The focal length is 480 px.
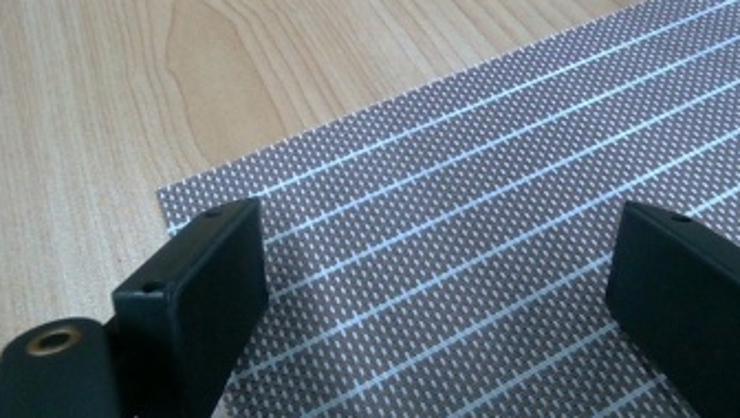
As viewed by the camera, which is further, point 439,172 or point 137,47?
point 137,47

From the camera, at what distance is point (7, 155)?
0.409 feet

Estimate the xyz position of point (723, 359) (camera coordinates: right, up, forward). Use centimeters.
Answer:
(4.8, -2.0, 6.2)

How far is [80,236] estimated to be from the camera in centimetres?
11.2

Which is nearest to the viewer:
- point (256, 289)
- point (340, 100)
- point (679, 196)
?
point (256, 289)

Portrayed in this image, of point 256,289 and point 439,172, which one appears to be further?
point 439,172

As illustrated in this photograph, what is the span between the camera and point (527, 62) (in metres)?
0.13

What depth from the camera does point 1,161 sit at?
12.4 cm

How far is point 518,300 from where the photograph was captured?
99mm

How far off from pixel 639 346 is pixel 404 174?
0.205 ft

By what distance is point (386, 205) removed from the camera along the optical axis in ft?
0.37

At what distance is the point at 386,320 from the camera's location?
0.10 m

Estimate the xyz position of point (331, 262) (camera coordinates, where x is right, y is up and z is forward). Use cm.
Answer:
(-0.8, -1.2, 10.6)

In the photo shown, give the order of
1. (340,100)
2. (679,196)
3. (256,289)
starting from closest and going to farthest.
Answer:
1. (256,289)
2. (679,196)
3. (340,100)

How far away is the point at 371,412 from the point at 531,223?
0.05 m

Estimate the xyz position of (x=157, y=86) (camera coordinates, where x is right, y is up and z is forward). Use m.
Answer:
(-0.059, 0.034, 0.135)

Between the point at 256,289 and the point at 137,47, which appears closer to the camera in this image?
the point at 256,289

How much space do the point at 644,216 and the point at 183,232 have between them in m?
0.08

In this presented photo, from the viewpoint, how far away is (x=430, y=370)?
0.09 meters

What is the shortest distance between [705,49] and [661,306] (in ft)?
0.32

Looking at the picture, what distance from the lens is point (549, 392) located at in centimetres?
9.0

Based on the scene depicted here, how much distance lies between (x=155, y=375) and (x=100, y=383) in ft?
0.04

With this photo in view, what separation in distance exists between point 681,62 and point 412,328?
0.354 ft
